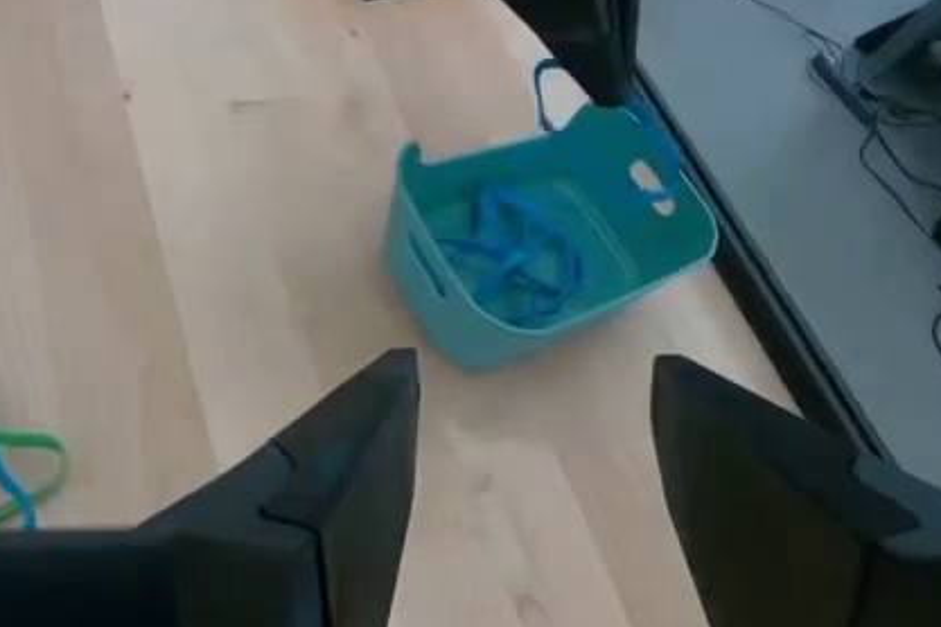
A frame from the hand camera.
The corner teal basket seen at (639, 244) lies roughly 11.8 in from the fingertips.
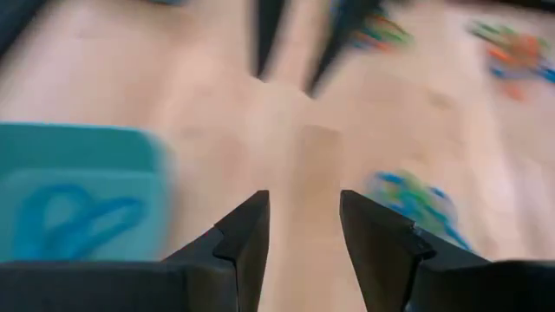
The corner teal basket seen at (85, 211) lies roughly 8.1 in from the fingertips.
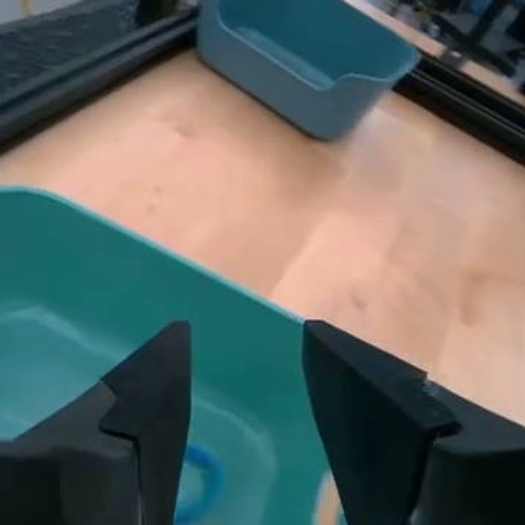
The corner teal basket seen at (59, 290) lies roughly 4.1 in from the fingertips.
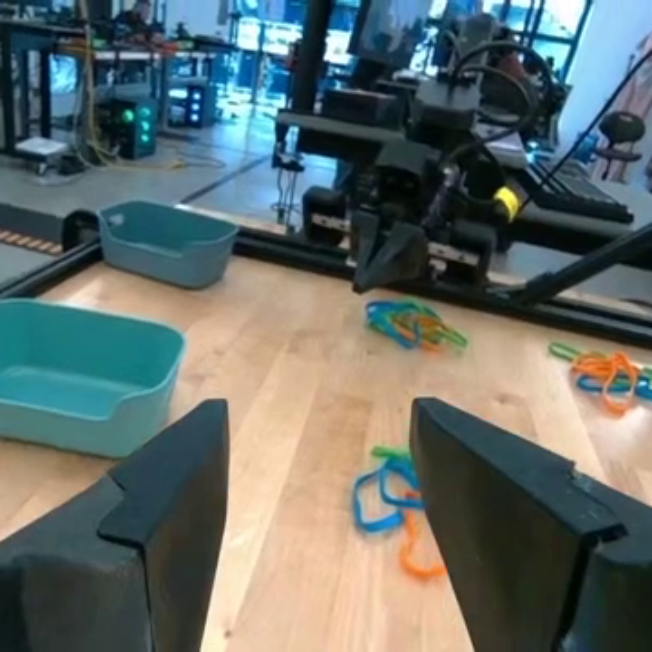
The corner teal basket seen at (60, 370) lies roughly 15.4 in from the fingertips.
